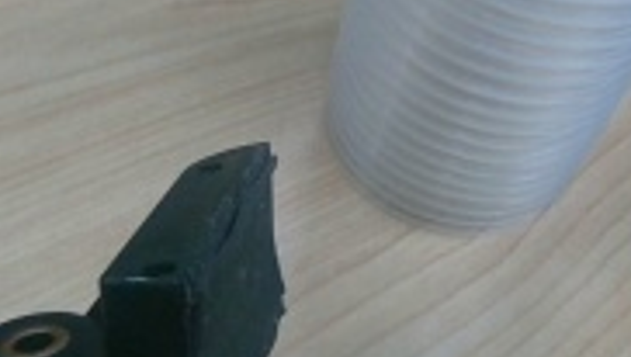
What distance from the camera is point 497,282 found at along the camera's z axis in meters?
0.179

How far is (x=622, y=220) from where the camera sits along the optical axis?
0.639 ft

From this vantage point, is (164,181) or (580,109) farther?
(164,181)

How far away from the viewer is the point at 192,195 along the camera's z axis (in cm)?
8.6

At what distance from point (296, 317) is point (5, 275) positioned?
63mm

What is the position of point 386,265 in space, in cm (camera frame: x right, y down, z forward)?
(1.7, 2.1, 17.9)

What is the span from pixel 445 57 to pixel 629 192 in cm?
8.8

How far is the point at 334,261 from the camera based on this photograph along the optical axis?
0.179 m

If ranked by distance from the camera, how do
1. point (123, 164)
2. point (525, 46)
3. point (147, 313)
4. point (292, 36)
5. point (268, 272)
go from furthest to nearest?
point (292, 36) > point (123, 164) > point (525, 46) > point (268, 272) > point (147, 313)

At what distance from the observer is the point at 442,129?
0.159 metres

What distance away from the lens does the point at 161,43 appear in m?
0.216

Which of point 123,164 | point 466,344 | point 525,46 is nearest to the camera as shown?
point 525,46

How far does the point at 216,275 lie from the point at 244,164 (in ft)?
0.065

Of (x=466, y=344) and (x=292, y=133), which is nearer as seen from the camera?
(x=466, y=344)

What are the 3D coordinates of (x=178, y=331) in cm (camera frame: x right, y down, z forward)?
(-1.2, 1.4, 7.0)

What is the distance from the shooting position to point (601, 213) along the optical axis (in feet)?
0.640

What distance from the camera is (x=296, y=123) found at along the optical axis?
204 mm

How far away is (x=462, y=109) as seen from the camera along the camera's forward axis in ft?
0.498

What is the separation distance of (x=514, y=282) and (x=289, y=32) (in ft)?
0.325

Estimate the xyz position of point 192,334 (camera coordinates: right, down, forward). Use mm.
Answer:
(-11, 14, 71)

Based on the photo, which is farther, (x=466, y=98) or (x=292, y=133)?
(x=292, y=133)
